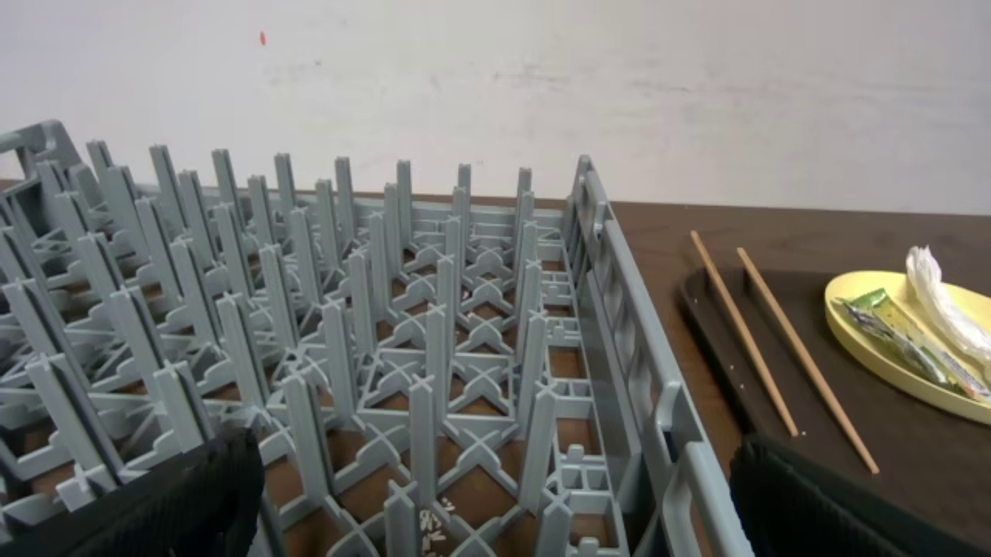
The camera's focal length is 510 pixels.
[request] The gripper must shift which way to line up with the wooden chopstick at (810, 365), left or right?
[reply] right
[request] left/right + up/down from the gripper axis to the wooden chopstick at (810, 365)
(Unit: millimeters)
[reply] right by 228 millimeters, then down by 146 millimeters
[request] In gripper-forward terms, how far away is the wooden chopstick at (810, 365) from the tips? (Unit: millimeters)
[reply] 231 millimeters
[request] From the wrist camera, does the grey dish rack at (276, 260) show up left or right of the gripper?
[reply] left
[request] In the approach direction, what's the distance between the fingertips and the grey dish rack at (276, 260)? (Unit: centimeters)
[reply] 20.4 centimeters
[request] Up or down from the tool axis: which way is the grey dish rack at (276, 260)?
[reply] down
